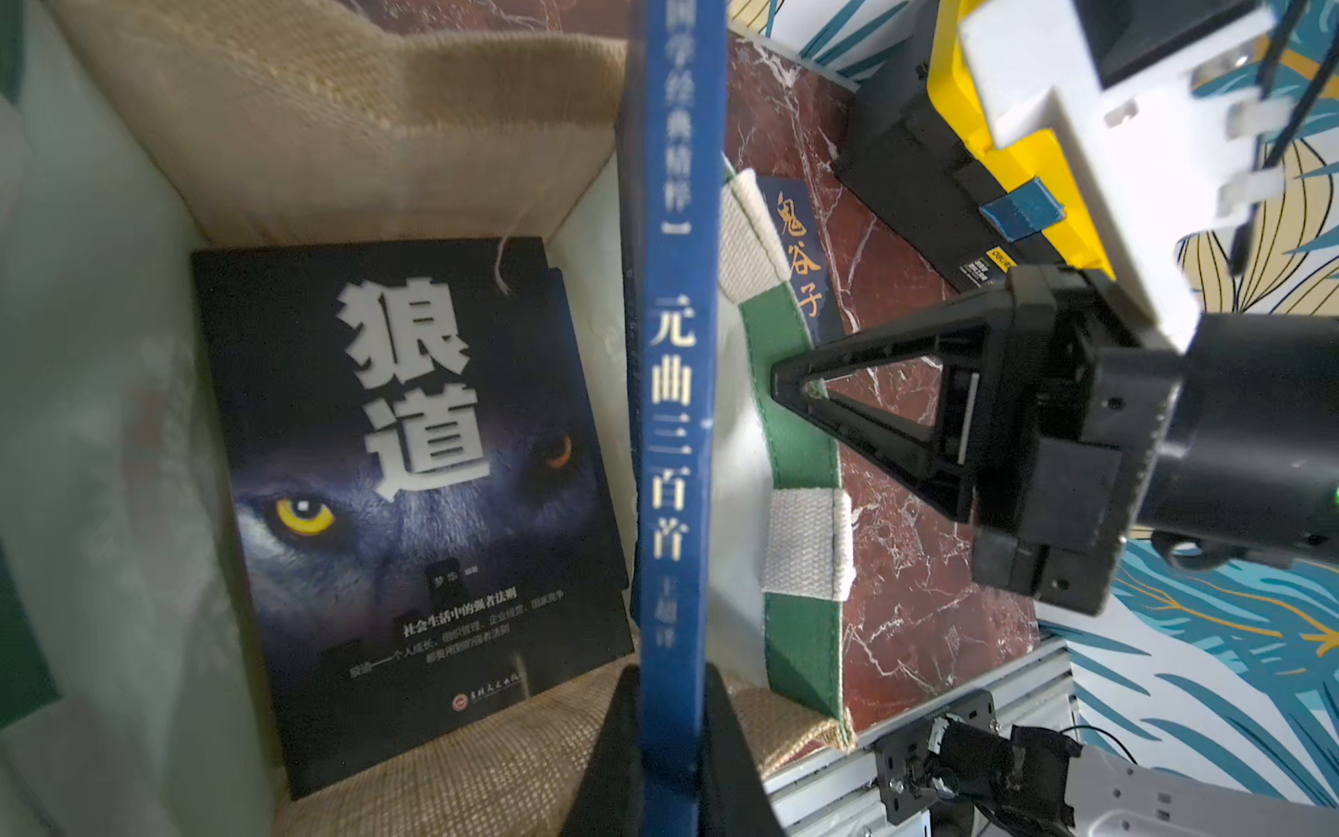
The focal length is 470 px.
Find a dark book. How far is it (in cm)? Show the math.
Location: (434, 556)
Endpoints: (365, 244), (467, 722)
Size in pixels = sqrt((467 - 365)^2 + (722 - 244)^2) = 489 px
True size: about 20.6 cm
Depth = focal length * true size / size in pixels = 470 * 20.6 / 489 = 19.8 cm
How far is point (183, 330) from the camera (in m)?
0.178
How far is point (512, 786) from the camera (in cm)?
17.0
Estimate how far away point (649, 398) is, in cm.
6.2
